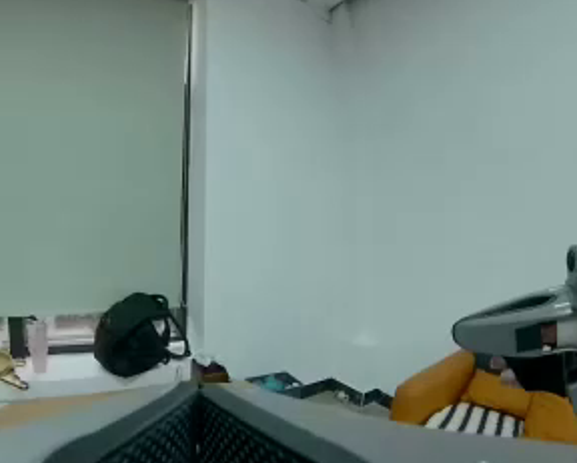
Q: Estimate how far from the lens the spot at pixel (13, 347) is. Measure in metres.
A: about 1.00 m
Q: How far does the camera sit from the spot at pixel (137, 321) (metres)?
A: about 1.15 m
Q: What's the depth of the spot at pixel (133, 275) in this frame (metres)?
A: about 1.40 m
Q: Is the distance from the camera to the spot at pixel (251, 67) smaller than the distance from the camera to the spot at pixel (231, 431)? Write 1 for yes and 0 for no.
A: 0
